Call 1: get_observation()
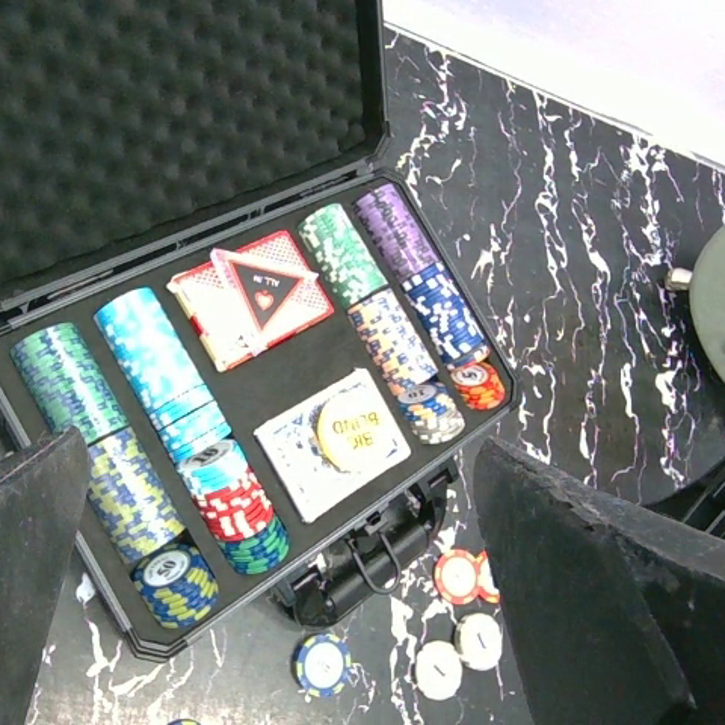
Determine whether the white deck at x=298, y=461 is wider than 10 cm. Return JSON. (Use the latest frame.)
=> {"result": false}
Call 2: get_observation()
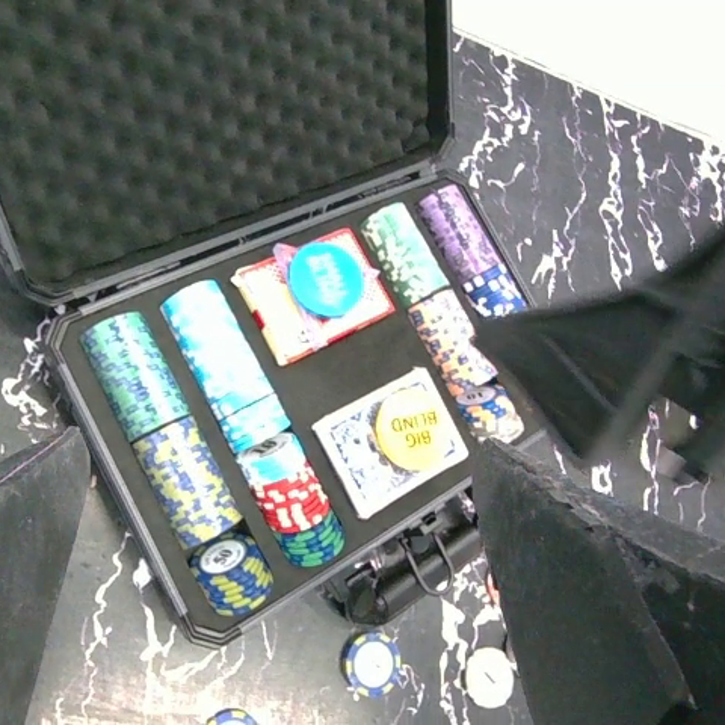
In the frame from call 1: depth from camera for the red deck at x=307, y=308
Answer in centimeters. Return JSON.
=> {"result_cm": 43.2}
